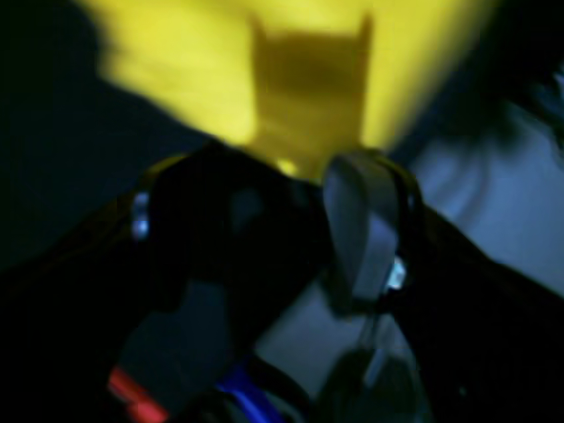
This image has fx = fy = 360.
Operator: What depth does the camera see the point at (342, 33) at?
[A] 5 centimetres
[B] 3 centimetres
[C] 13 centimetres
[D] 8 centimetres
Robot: [C]
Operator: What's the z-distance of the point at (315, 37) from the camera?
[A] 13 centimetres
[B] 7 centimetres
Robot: [A]
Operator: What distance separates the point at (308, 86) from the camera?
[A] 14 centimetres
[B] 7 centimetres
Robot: [A]
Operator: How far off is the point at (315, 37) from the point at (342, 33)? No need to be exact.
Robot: 1 centimetre
